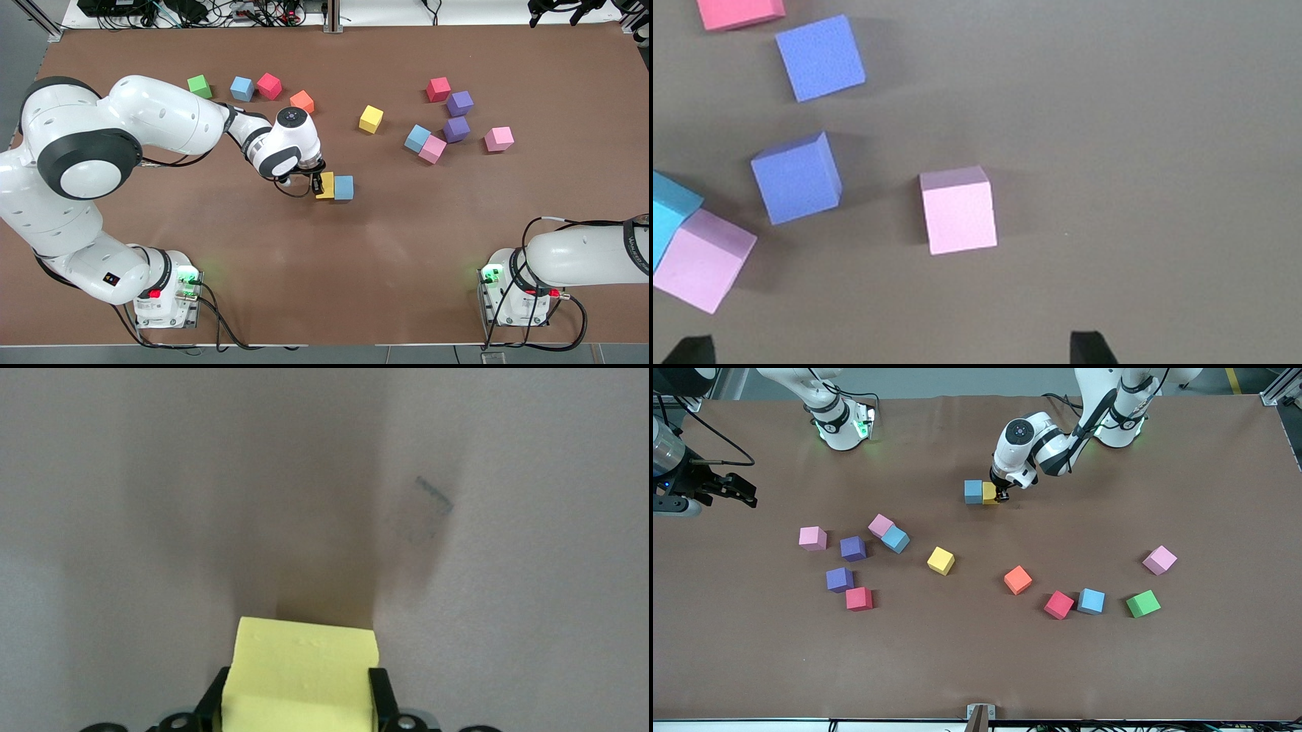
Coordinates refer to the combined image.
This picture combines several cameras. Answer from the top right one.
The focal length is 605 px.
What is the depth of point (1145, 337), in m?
0.629
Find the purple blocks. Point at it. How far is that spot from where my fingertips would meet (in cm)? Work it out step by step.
Where the fingertips would meet: at (894, 344), depth ≈ 16.4 cm
Purple blocks: at (822, 58), depth ≈ 51.0 cm
Ahead = object depth - fingertip depth = 51.0 - 16.4 = 34.6 cm
Right of the fingertips ≈ -8.4 cm
Down from the fingertips ≈ -11.6 cm
Straight-line distance = sqrt(ahead^2 + right^2 + down^2) = sqrt(34.6^2 + (-8.4)^2 + (-11.6)^2) = 37.4 cm
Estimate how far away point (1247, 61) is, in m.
0.588
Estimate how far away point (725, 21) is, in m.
0.502
